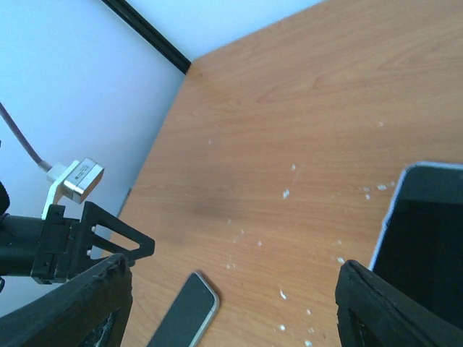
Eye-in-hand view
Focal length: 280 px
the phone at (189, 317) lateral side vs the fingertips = left
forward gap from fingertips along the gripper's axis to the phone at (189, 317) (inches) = 6.4
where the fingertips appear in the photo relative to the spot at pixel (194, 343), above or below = above
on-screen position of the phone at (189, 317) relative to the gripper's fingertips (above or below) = below
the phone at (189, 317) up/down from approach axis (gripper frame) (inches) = down: 10.2
